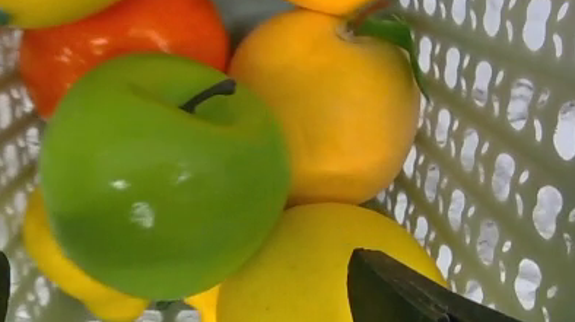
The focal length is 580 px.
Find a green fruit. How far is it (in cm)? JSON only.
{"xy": [164, 166], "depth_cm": 15.6}
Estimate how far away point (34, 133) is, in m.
0.258
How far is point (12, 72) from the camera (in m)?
0.237
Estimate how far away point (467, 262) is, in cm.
19.1
